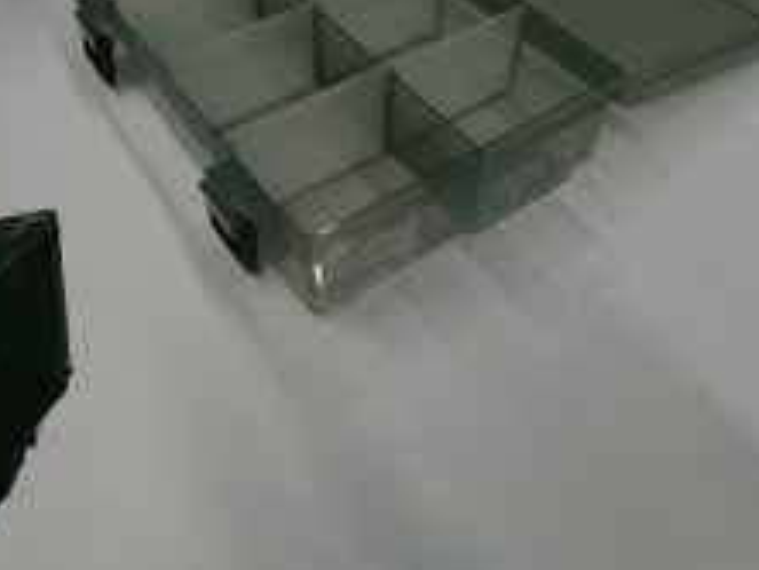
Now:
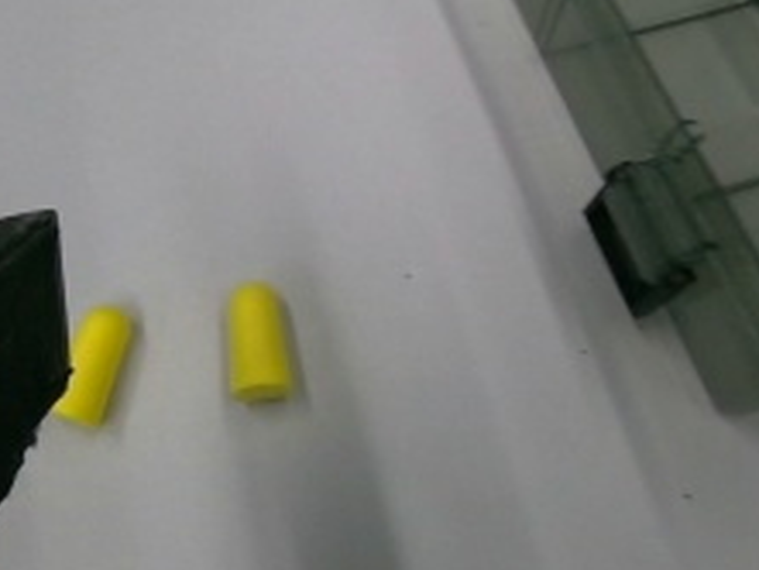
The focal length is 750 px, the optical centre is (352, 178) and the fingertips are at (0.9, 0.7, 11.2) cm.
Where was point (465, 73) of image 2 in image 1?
[134, 170]
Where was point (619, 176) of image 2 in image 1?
[203, 182]
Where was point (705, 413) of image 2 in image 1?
[306, 319]
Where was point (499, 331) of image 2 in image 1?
[166, 308]
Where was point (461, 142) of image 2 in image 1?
[134, 209]
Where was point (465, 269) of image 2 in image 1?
[141, 279]
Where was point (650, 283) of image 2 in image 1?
[235, 239]
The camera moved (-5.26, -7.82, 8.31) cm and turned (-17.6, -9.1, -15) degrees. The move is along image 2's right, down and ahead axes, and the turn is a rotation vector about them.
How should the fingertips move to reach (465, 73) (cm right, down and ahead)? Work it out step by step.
Same point in image 1: (134, 170)
Lens distortion: small
Corrected for the turn = (134, 170) rotated by (17.6, 9.1, 15) degrees = (289, -106)
Parallax in y = -106 - 73 = -179 px
Pixels from centre = -106 - 178 = -284 px
Depth = (focal length · move down - pixels from centre · move ahead) / parallax = (750 · (-7.82) - (-284) · 8.31) / (-179) = (-5865 - (-2360.04)) / (-179) = -3504.96 / (-179) = 19.6 cm
Right of the camera = (x - centre x) · depth / focal length = (465 - 352) · 19.6 / 750 = 3.0 cm
Down from the camera = (y - centre y) · depth / focal length = (73 - 178) · 19.6 / 750 = -2.7 cm
From the fingertips = (right, down, depth) - fingertips = (3.0, -2.7, 19.6) - (0.9, 0.7, 11.2) = (2.1, -3.4, 8.4) cm
Between the fingers? no
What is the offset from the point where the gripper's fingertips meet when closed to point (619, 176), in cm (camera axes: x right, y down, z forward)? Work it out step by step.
Same point in image 1: (203, 182)
Lens distortion: small
Corrected for the turn = (203, 182) rotated by (17.6, 9.1, 15) degrees = (354, -76)
Parallax in x = 354 - 619 = -265 px
Pixels from centre = 354 - 352 = 2 px
Depth = (focal length · move right - pixels from centre · move ahead) / parallax = (750 · (-5.26) - 2 · 8.31) / (-265) = (-3945 - 16.62) / (-265) = -3961.62 / (-265) = 14.9 cm
Right of the camera = (x - centre x) · depth / focal length = (619 - 352) · 14.9 / 750 = 5.3 cm
Down from the camera = (y - centre y) · depth / focal length = (176 - 178) · 14.9 / 750 = 0.0 cm
From the fingertips = (right, down, depth) - fingertips = (5.3, 0.0, 14.9) - (0.9, 0.7, 11.2) = (4.4, -0.7, 3.7) cm
Between the fingers? no
